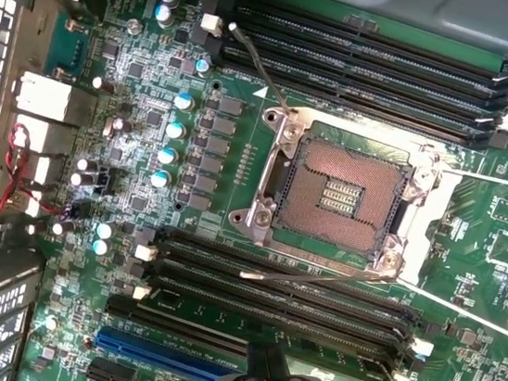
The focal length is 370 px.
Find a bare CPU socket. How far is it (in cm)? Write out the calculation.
Pixel: (342, 196)
Endpoints: (264, 165), (432, 223)
Apparent size = √((432 − 264)² + (223 − 165)²) = 178 px
True size ≈ 8.8 cm
Distance from the camera = focal length × true size / apparent size = 370 × 8.8 / 178 = 18.3 cm
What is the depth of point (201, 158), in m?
0.194
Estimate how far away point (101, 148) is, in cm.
19.9
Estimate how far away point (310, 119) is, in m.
0.188
